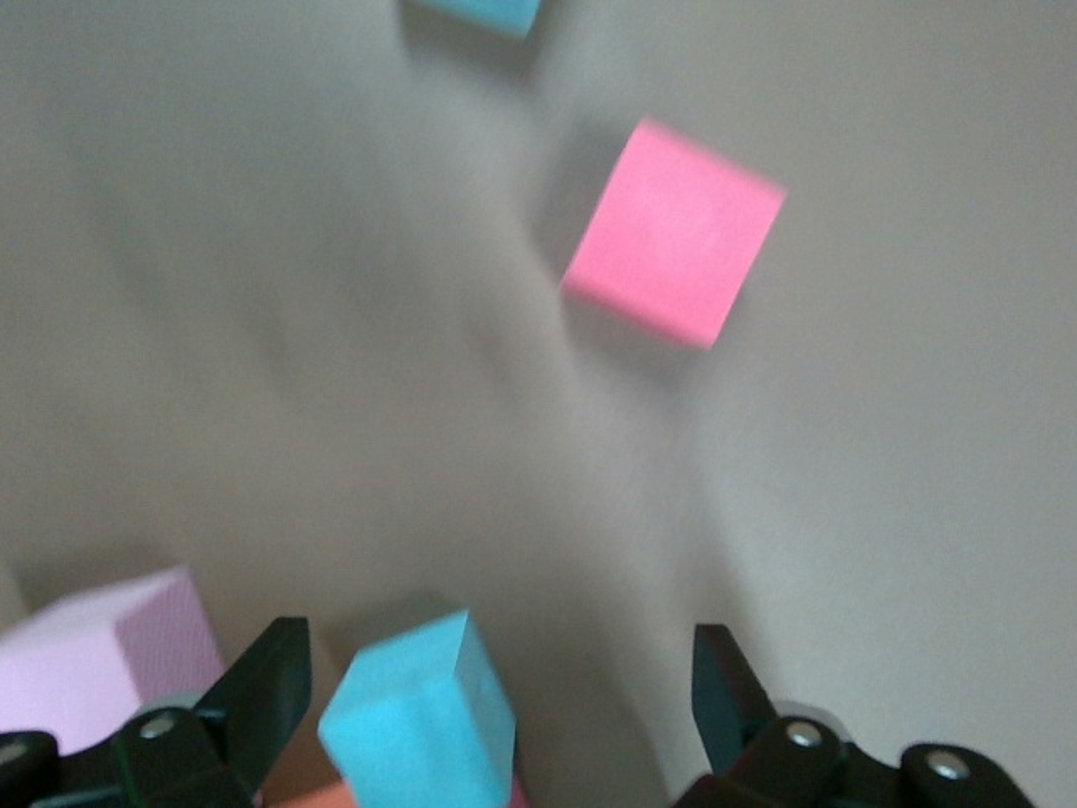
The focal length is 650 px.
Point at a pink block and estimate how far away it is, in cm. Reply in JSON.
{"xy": [682, 219], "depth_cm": 23.2}
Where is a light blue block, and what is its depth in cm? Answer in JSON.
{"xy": [416, 728], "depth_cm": 25.3}
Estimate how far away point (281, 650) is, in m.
0.134
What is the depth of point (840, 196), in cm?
29.0
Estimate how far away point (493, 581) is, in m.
0.307
